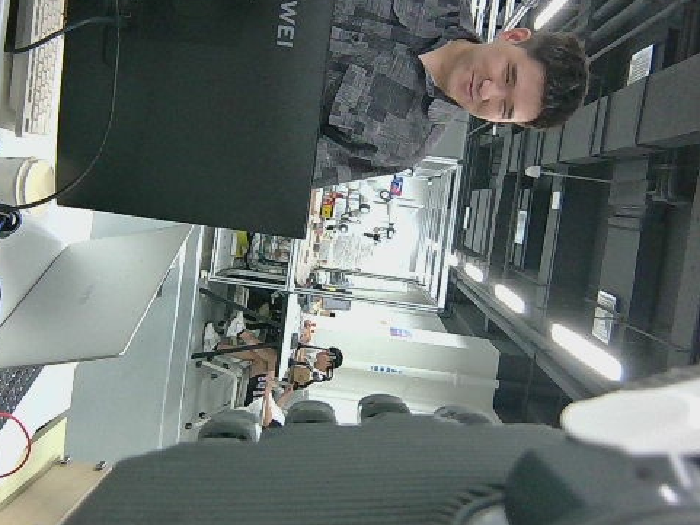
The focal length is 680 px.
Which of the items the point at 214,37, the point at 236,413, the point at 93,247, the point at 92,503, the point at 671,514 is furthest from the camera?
the point at 93,247

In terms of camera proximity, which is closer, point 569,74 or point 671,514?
point 671,514

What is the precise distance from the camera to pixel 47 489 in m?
0.966

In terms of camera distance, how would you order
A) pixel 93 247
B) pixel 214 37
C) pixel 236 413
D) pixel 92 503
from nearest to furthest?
pixel 92 503
pixel 236 413
pixel 214 37
pixel 93 247

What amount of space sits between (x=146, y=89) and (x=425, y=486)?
29.79 inches

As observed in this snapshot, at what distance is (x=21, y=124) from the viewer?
31.91 inches

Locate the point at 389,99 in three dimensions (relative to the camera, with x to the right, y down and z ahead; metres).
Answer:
(0.070, -0.292, 1.204)

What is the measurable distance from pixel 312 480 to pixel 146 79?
751 millimetres

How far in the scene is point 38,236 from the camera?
895 mm

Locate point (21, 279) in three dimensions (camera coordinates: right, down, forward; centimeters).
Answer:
(-43.5, 2.3, 88.2)

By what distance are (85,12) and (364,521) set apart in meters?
0.818

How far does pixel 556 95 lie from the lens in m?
1.094

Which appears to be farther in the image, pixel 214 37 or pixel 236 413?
pixel 214 37

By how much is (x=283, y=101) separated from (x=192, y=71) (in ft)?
0.362

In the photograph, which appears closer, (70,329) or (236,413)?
(236,413)

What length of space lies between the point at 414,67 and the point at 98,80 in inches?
23.48

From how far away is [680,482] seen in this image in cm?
8.1

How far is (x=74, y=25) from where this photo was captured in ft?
2.496

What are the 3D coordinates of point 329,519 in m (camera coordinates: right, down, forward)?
(-0.003, 0.035, 0.092)

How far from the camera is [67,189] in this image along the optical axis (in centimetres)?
78.4

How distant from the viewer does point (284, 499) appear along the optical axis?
9.7cm

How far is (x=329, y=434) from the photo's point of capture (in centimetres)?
11.5
